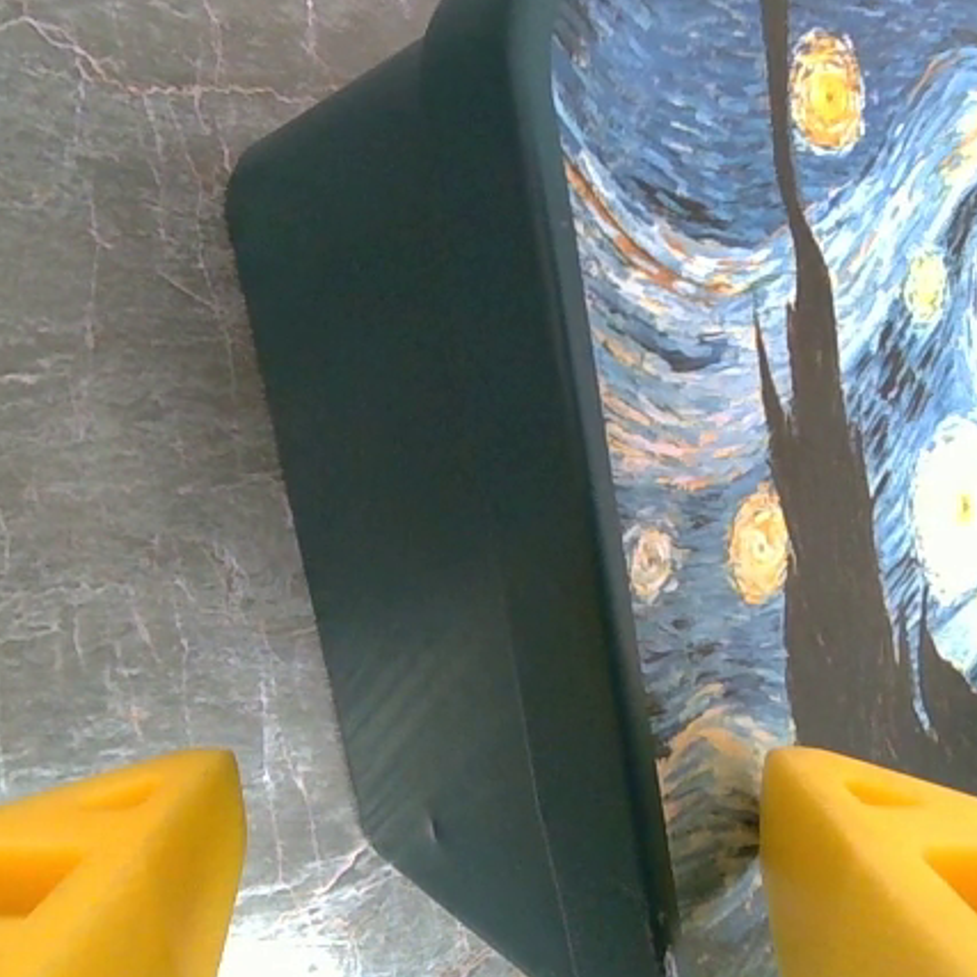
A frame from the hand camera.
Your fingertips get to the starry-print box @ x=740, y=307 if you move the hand 2 centimeters right, 5 centimeters up and 2 centimeters forward.
